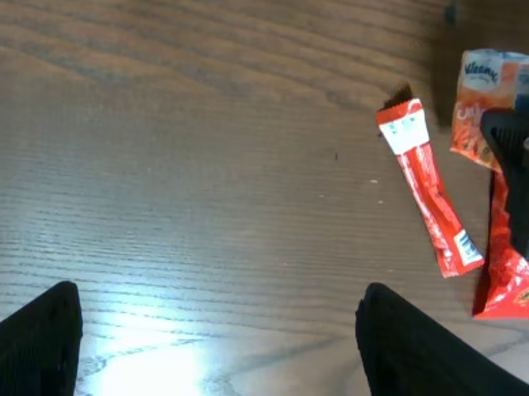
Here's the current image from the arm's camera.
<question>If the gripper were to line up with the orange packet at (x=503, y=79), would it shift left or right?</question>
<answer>The answer is right.</answer>
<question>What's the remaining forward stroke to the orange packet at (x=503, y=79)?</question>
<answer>The orange packet at (x=503, y=79): 19.7 cm.</answer>
